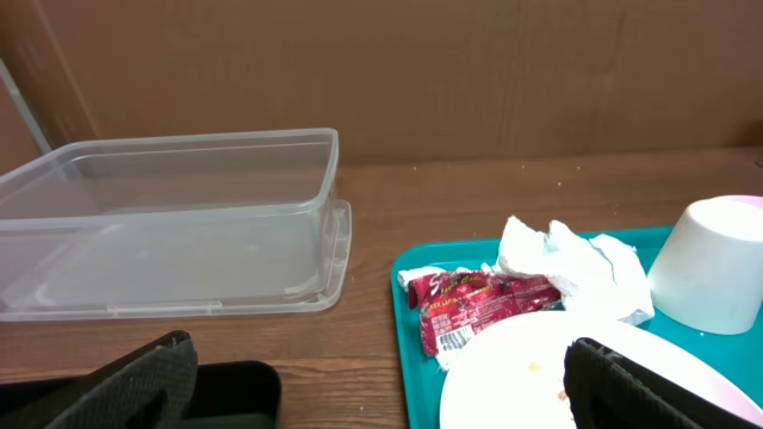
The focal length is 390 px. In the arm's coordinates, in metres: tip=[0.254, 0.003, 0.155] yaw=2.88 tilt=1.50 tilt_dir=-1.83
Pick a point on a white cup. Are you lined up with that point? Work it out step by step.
White cup: pixel (706, 273)
Where the gripper would land, going straight down: below the picture
Error right in the picture ≈ 0.235 m
Error up in the picture ≈ 0.157 m
Picture right, in the arm's axes = (cos(yaw), sin(yaw)) = (cos(2.88), sin(2.88)) = (-0.966, 0.259)
Picture up, in the arm's axes = (-sin(yaw), cos(yaw)) = (-0.259, -0.966)
Move = error right · picture right + error up · picture up = 0.235 · (-0.966, 0.259) + 0.157 · (-0.259, -0.966) = (-0.268, -0.091) m
New position = tip + move = (0.254, 0.003) + (-0.268, -0.091) = (-0.014, -0.088) m
Distance to move = √((-0.268)² + (-0.091)²) = 0.283 m
Lined up (within 0.02 m)? 0.283 ≥ 0.02, so no
